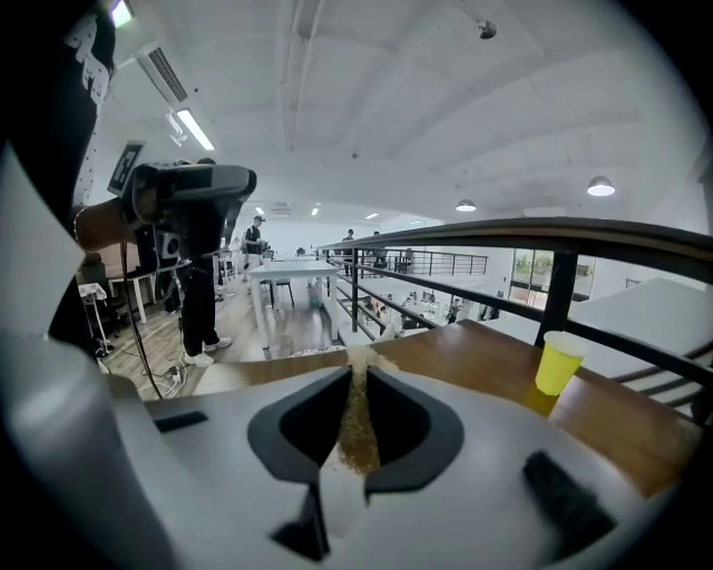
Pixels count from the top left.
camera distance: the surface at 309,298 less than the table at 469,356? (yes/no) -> no
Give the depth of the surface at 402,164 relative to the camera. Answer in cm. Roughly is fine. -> 408 centimeters
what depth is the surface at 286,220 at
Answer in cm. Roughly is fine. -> 631 centimeters
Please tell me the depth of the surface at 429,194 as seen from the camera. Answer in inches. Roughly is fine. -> 184 inches
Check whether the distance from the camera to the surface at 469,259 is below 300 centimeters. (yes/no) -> no
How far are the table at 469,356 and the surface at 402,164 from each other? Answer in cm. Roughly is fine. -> 531 centimeters
